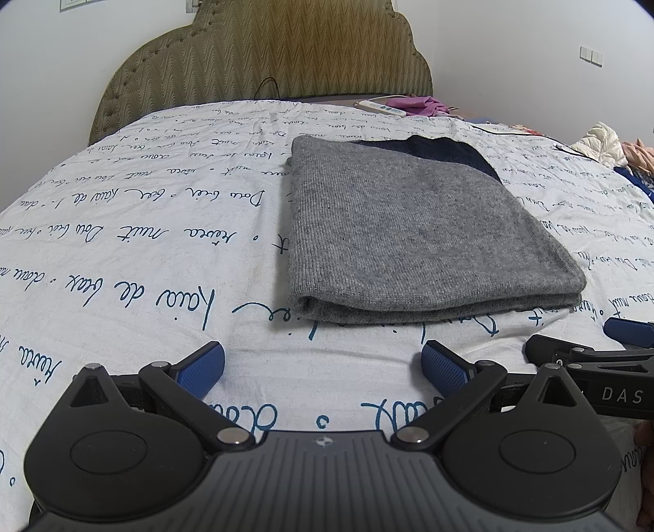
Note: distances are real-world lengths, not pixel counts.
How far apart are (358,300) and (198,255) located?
10.7 cm

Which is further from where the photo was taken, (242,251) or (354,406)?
(242,251)

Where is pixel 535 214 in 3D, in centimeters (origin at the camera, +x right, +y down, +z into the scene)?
(23.9, -6.8, 28.2)

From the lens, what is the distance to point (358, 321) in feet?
0.48

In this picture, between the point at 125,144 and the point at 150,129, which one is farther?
the point at 150,129

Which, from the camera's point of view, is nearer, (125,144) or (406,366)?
(406,366)

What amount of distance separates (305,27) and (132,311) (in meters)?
1.25

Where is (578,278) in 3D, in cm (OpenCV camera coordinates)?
(17.3, 0.2, 15.5)

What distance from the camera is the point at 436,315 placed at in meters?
0.15

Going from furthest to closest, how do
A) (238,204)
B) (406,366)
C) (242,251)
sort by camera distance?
(238,204) → (242,251) → (406,366)

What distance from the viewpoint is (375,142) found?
0.34 meters

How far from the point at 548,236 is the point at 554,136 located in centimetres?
186.0

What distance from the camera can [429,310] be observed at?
147mm

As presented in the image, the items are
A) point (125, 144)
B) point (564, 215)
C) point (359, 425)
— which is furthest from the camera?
point (125, 144)

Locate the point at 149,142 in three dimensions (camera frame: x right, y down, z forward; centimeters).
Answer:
(-27.3, -20.6, 38.8)

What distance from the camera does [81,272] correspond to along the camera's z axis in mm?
154

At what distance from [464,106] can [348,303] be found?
7.058 ft

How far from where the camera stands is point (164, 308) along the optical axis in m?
0.15

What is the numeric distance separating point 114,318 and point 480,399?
167mm

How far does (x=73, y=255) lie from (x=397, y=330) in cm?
22.3

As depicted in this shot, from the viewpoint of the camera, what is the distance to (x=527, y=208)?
11.45 inches

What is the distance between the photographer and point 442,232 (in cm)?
19.0

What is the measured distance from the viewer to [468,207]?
20.1 centimetres
